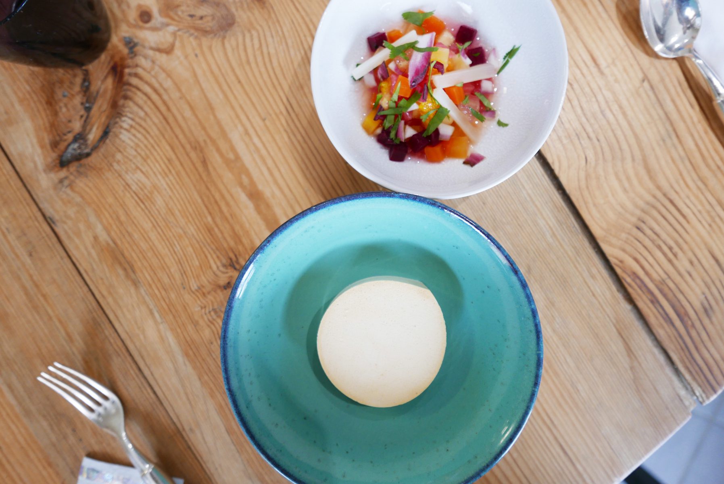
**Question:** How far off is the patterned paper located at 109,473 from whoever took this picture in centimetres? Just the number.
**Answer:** 37.3

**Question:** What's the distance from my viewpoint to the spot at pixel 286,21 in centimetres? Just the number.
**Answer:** 37.8

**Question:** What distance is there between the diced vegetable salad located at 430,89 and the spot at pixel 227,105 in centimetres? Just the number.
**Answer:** 14.2

